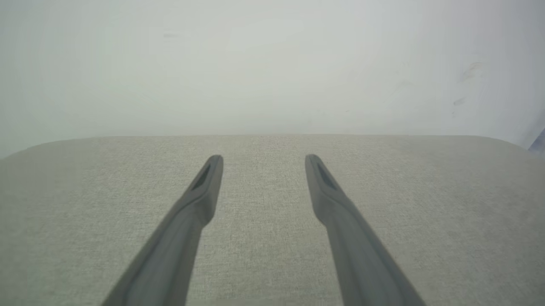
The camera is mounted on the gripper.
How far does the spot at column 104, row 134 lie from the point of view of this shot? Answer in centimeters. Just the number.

56.7

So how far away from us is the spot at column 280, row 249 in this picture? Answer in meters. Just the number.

0.204

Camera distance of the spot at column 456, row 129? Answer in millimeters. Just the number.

700

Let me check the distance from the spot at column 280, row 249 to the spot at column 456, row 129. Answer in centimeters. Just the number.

81.7

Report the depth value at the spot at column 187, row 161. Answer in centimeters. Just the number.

32.3

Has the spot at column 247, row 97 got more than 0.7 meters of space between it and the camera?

no

